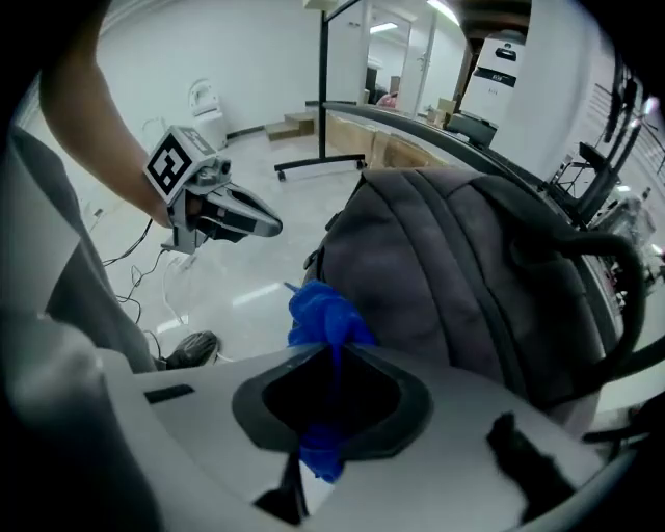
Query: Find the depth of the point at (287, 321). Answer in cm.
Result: 41.2 cm
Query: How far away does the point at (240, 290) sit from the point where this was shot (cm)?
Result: 45.2 cm
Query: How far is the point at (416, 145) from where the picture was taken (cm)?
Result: 54.5 cm
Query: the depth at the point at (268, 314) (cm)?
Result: 41.9 cm
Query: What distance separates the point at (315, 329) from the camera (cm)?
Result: 12.0 cm
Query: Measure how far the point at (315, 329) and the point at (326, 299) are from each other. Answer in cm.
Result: 2.6 cm
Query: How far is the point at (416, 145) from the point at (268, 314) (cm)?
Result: 87.3 cm
